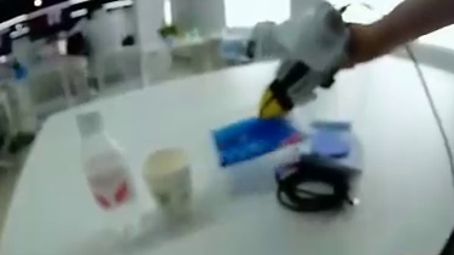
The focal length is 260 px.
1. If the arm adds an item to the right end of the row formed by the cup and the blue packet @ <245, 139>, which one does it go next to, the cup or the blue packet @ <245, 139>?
The blue packet
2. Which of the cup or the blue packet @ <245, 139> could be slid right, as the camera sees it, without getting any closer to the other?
The blue packet
